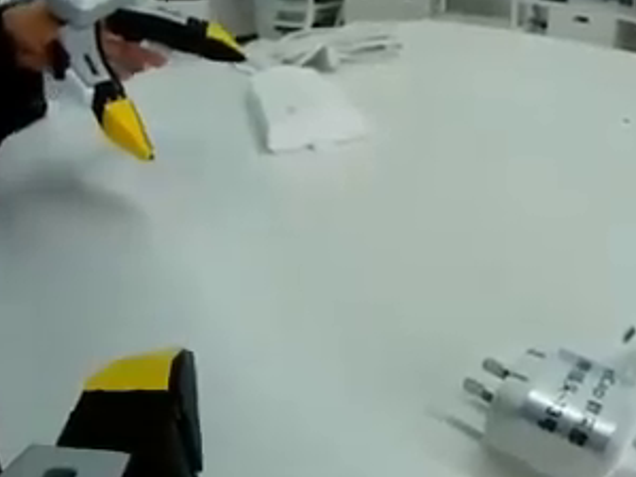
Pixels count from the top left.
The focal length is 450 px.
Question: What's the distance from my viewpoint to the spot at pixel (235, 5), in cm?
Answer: 416.0

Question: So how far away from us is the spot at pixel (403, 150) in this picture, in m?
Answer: 0.384

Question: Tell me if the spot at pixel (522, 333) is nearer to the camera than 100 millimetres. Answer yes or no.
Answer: No.

